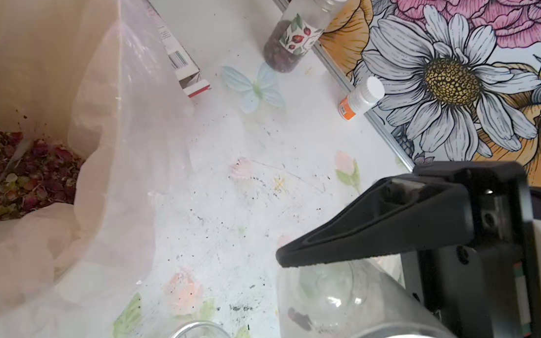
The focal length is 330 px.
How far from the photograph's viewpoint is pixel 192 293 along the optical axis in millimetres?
408

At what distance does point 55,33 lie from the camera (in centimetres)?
25.1

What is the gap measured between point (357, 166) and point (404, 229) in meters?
0.48

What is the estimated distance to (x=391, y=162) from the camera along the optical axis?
64.2 cm

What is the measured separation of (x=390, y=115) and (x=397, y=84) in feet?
0.23

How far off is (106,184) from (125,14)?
95 millimetres

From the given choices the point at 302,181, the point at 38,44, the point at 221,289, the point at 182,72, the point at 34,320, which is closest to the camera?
the point at 34,320

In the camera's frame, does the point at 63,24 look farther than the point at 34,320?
Yes

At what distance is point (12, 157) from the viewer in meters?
0.34

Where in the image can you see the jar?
(346, 304)

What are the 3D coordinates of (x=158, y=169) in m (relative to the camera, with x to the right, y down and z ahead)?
(-0.066, 0.001, 0.204)

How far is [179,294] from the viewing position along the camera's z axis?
0.40 m

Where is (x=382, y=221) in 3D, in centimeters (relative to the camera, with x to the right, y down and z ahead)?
(4.7, 2.0, 13.2)

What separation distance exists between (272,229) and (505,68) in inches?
18.17

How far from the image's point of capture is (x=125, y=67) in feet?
0.60

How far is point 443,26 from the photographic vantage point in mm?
558

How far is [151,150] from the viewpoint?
19.4cm

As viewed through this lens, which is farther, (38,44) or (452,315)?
(38,44)
